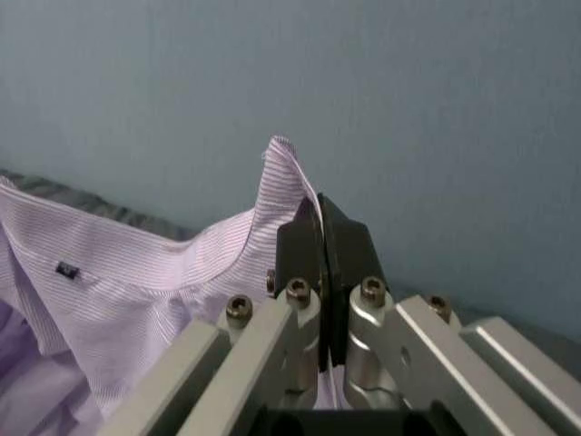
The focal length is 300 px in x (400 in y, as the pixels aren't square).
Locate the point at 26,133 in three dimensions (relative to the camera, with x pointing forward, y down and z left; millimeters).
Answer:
(756, -166, 678)

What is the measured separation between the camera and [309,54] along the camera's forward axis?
1.315 feet

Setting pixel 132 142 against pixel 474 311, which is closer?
pixel 474 311

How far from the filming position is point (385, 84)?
0.378 metres

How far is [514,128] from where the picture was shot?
34.1 centimetres

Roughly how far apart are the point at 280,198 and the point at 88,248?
5.70 inches

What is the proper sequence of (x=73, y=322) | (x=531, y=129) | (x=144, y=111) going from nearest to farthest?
1. (x=73, y=322)
2. (x=531, y=129)
3. (x=144, y=111)

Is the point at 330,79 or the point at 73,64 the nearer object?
the point at 330,79

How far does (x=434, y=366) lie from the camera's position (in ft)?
0.215

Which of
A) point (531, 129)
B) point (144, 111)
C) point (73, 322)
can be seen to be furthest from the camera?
point (144, 111)

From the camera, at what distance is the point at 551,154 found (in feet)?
1.106

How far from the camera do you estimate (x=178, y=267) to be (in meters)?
0.196

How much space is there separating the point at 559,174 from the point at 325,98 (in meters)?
0.291

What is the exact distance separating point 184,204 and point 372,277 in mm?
587

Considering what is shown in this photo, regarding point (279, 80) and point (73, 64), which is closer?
point (279, 80)

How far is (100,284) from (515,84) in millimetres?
430

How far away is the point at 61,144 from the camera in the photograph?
0.715 m

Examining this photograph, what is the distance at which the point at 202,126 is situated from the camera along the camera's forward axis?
52.1 centimetres

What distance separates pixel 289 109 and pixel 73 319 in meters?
0.334

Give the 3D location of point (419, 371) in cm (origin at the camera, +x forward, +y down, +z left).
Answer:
(7.1, 2.8, -3.2)

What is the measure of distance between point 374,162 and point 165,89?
1.222ft

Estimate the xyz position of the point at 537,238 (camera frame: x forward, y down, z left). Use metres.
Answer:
(0.375, 0.019, -0.324)

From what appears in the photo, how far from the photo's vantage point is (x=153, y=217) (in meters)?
0.683
